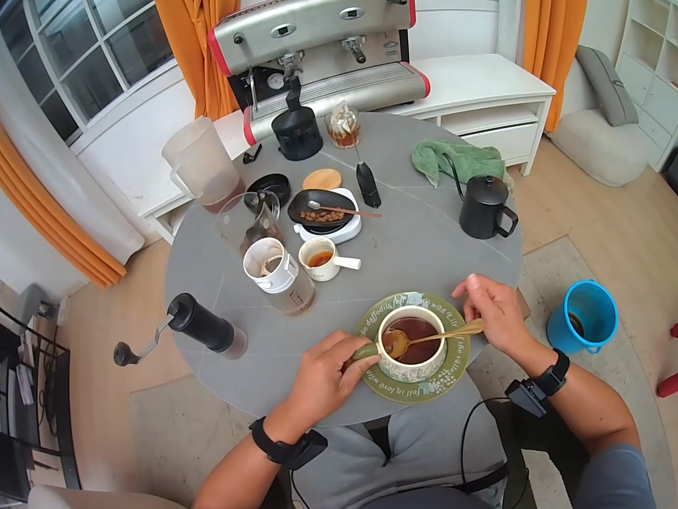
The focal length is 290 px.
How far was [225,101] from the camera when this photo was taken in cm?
109.6

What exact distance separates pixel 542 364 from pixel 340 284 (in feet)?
1.108

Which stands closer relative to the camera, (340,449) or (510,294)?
(510,294)

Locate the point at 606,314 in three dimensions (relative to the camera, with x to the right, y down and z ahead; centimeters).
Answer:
(88.8, 19.2, 65.7)

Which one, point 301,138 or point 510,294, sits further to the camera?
point 301,138

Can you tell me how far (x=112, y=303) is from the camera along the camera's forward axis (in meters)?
1.377

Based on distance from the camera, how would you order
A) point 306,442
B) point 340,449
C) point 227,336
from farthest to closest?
point 340,449 > point 227,336 > point 306,442

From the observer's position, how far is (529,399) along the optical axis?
30.8 cm

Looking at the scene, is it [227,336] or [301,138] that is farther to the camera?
[301,138]

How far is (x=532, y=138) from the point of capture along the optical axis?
1107 mm

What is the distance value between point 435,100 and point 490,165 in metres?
0.515

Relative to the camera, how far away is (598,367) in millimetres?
722

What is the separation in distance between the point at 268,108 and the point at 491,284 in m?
0.822

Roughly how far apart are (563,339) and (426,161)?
0.886 m

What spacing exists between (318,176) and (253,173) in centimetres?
23.2

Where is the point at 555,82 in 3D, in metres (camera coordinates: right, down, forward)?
(1.168, -0.990, 1.087)

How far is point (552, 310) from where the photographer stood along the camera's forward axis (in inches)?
36.64

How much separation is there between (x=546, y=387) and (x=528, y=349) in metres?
0.066

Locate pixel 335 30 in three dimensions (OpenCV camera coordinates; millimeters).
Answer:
(-31, -661, 681)

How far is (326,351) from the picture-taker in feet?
1.095

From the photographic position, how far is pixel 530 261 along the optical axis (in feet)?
3.565

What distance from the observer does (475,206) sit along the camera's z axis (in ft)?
1.501

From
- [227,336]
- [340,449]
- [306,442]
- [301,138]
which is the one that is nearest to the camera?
[306,442]
